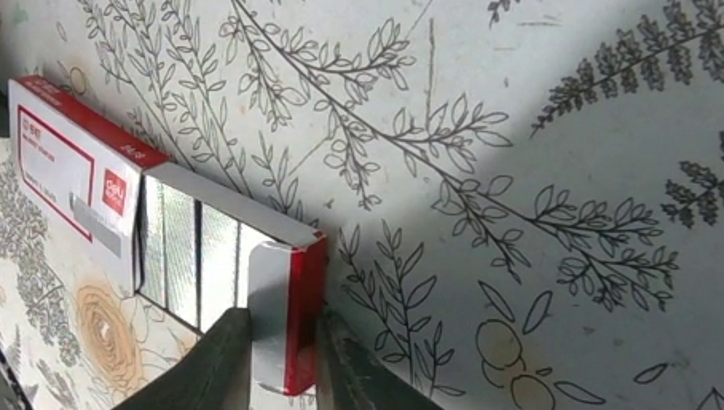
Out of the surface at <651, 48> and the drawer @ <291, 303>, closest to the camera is the surface at <651, 48>.
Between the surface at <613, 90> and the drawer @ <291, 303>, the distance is seven centimetres.
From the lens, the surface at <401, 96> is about twelve centimetres away.
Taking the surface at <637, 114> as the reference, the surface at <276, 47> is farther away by four centimetres.
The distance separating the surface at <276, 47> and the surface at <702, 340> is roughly nine centimetres.
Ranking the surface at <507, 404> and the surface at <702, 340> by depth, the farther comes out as the surface at <507, 404>.
